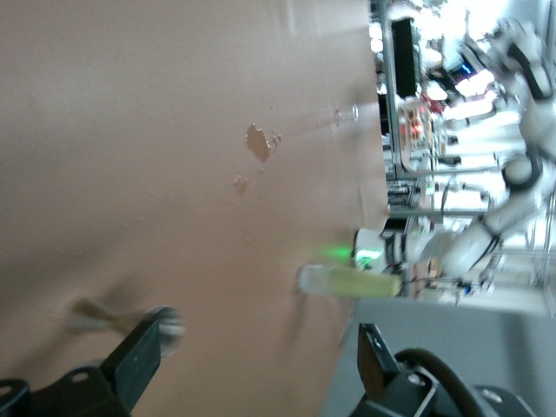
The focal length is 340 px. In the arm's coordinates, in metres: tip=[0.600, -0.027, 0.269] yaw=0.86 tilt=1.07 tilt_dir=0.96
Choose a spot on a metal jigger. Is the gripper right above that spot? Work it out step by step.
Metal jigger: pixel (89, 316)
Spot straight below the gripper: left of the picture
Offset right in the picture ≈ 0.081 m
Offset up in the picture ≈ -0.048 m
Picture right, in the arm's axes = (cos(yaw), sin(yaw)) = (cos(0.86), sin(0.86)) = (0.652, 0.758)
Picture up, in the arm's axes = (-sin(yaw), cos(yaw)) = (-0.758, 0.652)
Move = offset right * picture right + offset up * picture up = 0.081 * (0.652, 0.758) + (-0.048) * (-0.758, 0.652) = (0.089, 0.030) m
Goal = tip + move = (0.600, -0.027) + (0.089, 0.030) = (0.689, 0.003) m
Length of the move = sqrt(0.089^2 + 0.030^2) = 0.094 m
Lined up (within 0.02 m)? 0.094 >= 0.02, so no
